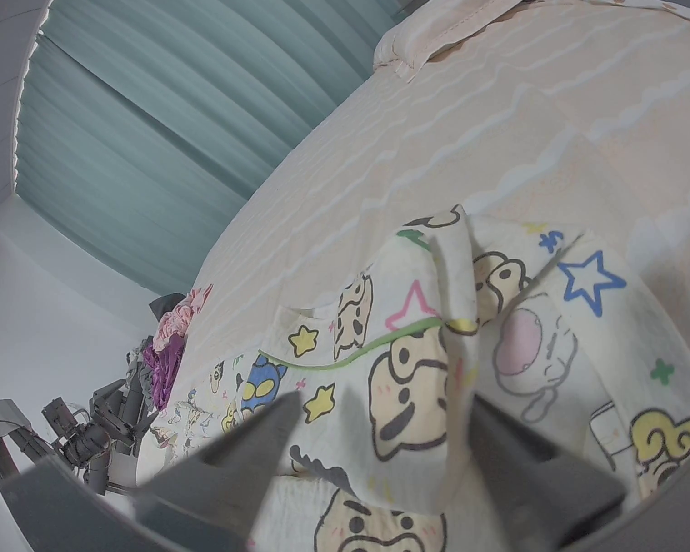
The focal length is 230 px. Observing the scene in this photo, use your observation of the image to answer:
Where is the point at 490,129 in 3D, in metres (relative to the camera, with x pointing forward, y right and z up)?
(0.144, 0.111, 0.115)

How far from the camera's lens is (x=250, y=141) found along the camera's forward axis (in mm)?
1292

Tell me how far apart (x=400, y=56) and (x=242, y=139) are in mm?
1207

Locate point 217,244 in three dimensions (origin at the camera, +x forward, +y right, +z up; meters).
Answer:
(1.380, -0.800, 0.194)

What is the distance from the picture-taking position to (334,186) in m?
0.32

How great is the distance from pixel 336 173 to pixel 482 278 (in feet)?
1.01

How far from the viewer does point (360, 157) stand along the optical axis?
0.30m

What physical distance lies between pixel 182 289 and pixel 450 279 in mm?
2726

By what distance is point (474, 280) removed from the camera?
0.287 ft

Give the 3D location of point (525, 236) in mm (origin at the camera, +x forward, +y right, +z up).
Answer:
(77, 72, 16)

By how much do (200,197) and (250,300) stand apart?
5.311 feet

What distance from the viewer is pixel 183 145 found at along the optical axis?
4.114 ft

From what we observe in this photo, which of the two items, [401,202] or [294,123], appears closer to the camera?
[401,202]

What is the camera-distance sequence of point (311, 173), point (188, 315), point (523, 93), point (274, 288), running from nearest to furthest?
1. point (523, 93)
2. point (274, 288)
3. point (311, 173)
4. point (188, 315)

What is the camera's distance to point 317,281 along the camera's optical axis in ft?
0.72

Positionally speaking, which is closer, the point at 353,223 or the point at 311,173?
the point at 353,223

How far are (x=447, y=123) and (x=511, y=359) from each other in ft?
0.72

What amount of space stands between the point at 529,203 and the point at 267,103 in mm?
1515

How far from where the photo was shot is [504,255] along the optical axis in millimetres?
82

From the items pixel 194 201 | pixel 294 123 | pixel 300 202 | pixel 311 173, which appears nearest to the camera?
pixel 300 202

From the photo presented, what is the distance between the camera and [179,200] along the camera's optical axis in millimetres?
1526

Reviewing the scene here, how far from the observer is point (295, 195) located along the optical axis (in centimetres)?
45.2

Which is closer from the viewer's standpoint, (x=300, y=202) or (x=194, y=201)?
(x=300, y=202)
